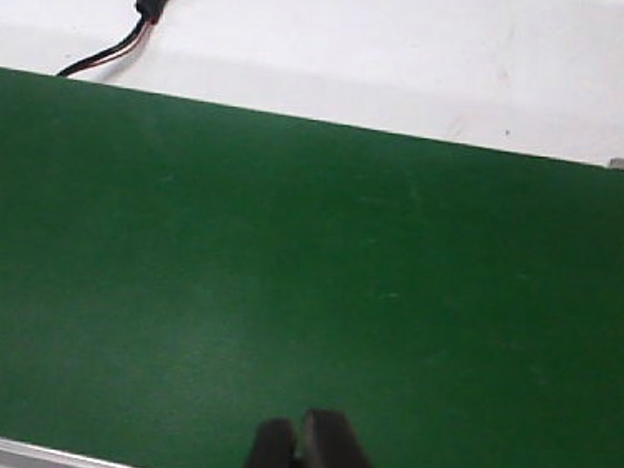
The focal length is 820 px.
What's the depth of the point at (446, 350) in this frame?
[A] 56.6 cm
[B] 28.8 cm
[B] 28.8 cm
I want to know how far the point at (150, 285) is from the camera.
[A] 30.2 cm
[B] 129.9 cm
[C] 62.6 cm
[A] 30.2 cm
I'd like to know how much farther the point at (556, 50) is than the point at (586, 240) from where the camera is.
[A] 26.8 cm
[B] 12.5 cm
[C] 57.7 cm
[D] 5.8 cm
[B] 12.5 cm
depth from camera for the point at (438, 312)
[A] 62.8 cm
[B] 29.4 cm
[B] 29.4 cm
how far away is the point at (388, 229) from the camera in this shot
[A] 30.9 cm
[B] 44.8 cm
[A] 30.9 cm
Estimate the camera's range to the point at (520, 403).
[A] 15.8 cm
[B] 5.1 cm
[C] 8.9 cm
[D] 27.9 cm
[D] 27.9 cm
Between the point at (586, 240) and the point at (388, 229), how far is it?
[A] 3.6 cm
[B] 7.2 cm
[B] 7.2 cm
